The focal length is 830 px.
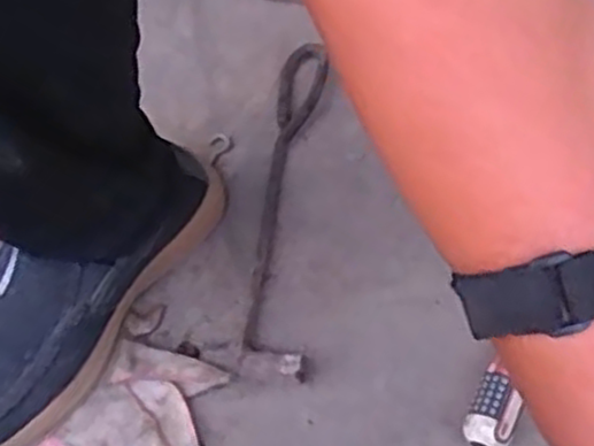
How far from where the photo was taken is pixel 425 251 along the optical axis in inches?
25.35

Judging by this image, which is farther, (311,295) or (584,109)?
(311,295)

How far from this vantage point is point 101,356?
591 millimetres

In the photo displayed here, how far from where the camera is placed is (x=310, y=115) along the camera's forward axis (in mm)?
697

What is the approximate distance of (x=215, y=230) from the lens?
648mm

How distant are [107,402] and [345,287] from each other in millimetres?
192

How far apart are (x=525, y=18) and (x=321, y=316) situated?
0.38 metres

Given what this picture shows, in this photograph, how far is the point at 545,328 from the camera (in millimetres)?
267

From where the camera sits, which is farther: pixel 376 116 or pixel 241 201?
pixel 241 201

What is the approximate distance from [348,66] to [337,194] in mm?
382

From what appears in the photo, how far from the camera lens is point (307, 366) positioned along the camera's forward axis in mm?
597

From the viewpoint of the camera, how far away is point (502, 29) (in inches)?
10.25

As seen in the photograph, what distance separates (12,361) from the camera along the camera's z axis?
1.817 ft

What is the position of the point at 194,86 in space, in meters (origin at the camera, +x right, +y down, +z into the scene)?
(-0.086, -0.115, 0.713)

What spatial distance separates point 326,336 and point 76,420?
0.614 feet

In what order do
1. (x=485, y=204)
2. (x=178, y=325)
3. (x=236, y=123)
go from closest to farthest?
(x=485, y=204) < (x=178, y=325) < (x=236, y=123)

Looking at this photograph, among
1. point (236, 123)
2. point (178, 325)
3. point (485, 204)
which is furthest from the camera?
point (236, 123)

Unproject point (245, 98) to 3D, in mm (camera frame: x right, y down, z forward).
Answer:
(-43, -105, 710)

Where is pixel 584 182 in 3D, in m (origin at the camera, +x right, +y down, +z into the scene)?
(0.095, -0.013, 0.271)

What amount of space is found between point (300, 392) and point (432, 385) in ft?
0.32

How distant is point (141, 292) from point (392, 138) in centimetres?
37.5

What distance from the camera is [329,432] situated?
1.913 ft

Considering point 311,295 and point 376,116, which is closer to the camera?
point 376,116
